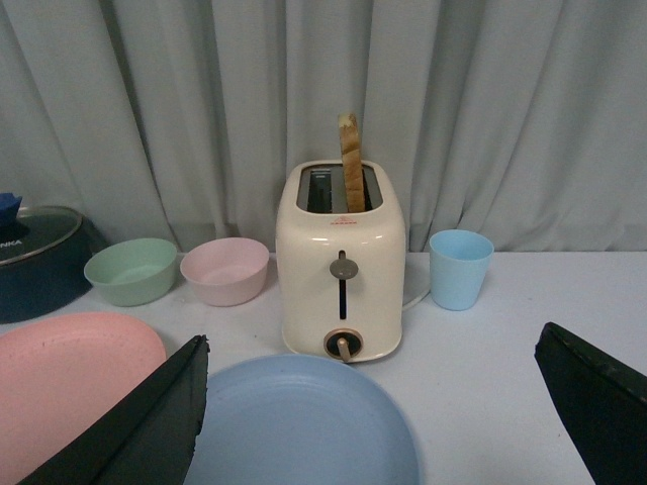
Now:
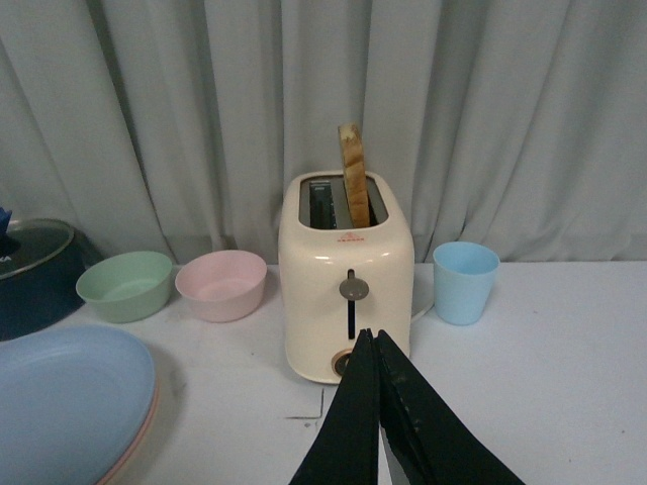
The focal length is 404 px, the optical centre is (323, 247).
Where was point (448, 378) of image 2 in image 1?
[442, 360]
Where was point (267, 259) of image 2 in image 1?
[270, 246]
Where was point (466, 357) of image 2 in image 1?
[460, 340]
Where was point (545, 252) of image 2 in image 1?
[540, 241]
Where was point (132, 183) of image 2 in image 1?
[139, 171]
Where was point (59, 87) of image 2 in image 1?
[68, 76]
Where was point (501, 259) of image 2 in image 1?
[498, 248]
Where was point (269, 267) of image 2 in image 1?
[272, 254]
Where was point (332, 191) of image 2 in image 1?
[331, 179]
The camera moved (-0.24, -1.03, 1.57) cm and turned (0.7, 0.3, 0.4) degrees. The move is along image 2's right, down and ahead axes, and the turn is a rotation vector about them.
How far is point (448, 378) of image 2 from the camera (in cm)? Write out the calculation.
Match in image 1: (442, 360)
Lens distortion: small
With the camera's turn undone = (442, 360) rotated by (-0.7, -0.3, -0.4) degrees = (441, 364)
Parallax in y = 364 - 378 = -14 px
Pixels from centre = 364 - 247 = 117 px
Depth = (focal length · move down - pixels from centre · move ahead) / parallax = (404 · (-1.03) - 117 · 1.57) / (-14) = (-416.12 - 183.69) / (-14) = -599.81 / (-14) = 42.8 cm
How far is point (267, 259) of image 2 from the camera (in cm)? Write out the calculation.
Match in image 1: (270, 246)
Lens distortion: small
With the camera's turn undone = (270, 246) rotated by (-0.7, -0.3, -0.4) degrees = (268, 251)
Parallax in y = 251 - 259 = -8 px, too small to triangulate
Depth ≈ 60.4 cm
